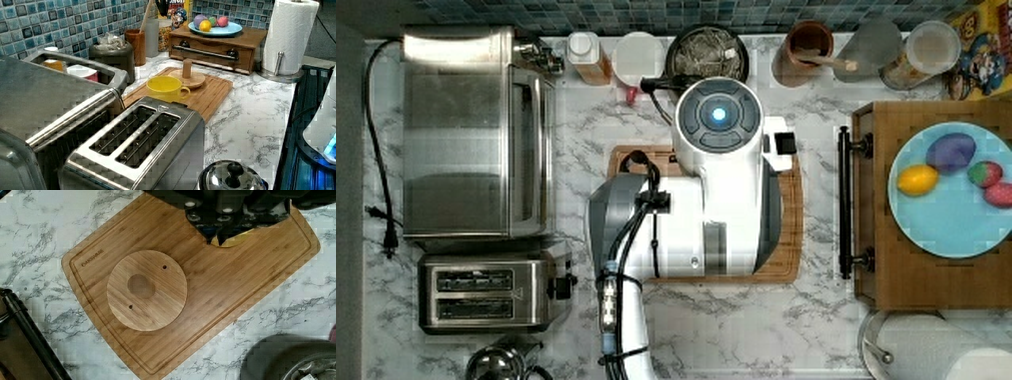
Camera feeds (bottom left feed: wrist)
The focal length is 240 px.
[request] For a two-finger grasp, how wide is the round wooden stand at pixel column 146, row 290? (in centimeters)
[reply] I'd estimate 13.8 centimeters.
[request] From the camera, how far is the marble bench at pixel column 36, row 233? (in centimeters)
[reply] 50.1 centimeters, roughly.
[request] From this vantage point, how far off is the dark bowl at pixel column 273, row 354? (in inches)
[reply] Roughly 12.9 inches.
